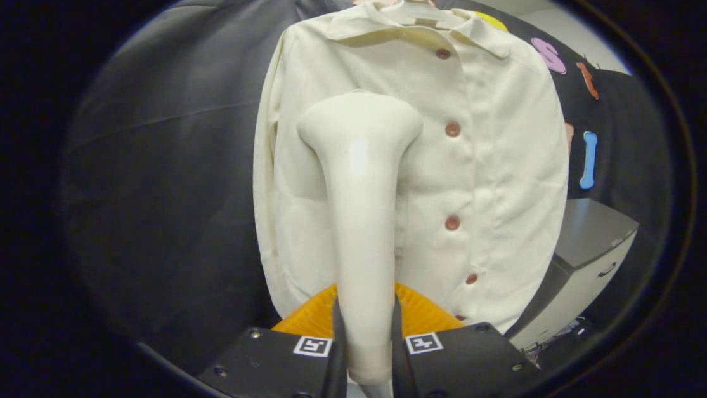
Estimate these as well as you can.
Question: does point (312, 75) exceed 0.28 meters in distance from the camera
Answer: no

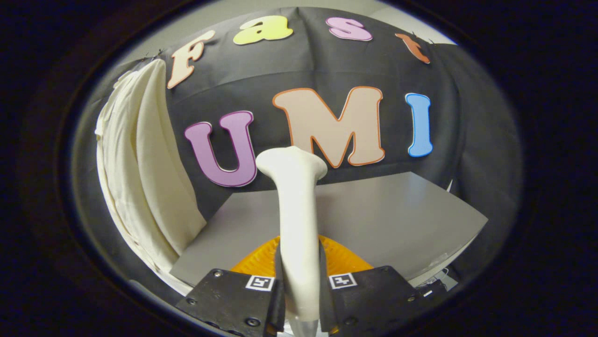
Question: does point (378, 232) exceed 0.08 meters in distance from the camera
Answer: yes

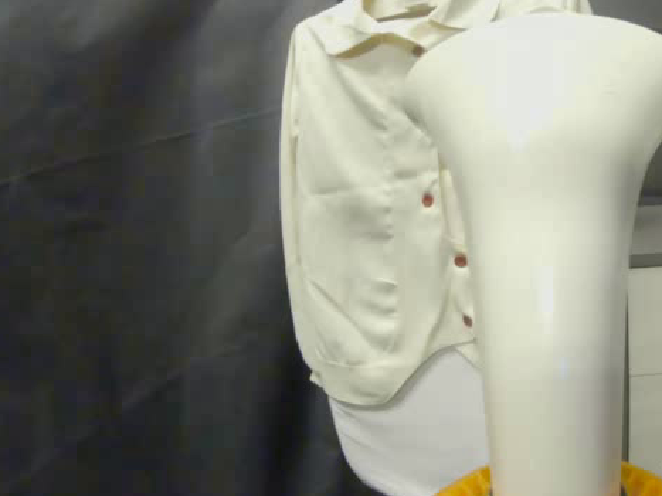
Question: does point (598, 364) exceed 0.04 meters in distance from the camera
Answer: yes

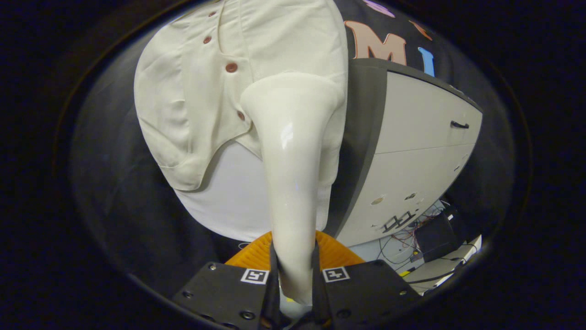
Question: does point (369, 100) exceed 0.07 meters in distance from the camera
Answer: yes

